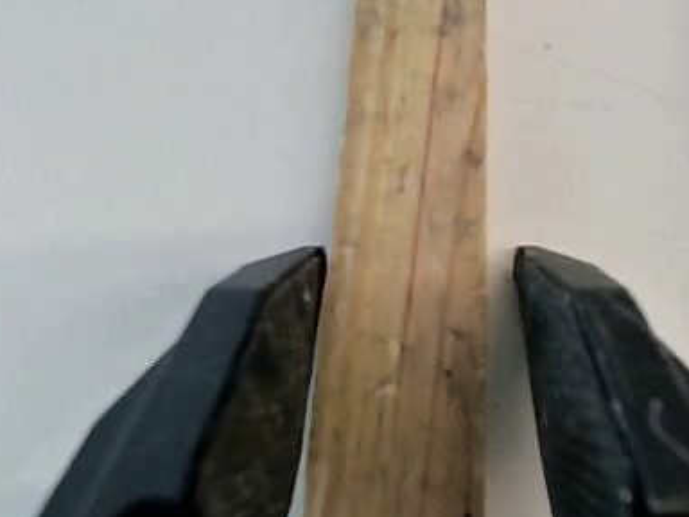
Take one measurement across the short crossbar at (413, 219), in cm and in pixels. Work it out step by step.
Real span ≈ 2.7 cm
Edge pixels: (334, 218), (484, 220)
Span in the image = √((484 - 334)² + (220 - 218)²) = 150 px
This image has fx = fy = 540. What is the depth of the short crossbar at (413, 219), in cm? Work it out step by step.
Depth = focal length × real span / span in the image = 540 × 2.7 / 150 = 9.7 cm
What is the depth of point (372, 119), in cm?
10.2
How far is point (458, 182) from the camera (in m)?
0.097
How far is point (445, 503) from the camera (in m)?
0.084
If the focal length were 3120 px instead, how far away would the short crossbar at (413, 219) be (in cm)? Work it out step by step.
Depth = focal length × real span / span in the image = 3120 × 2.7 / 150 = 56.2 cm
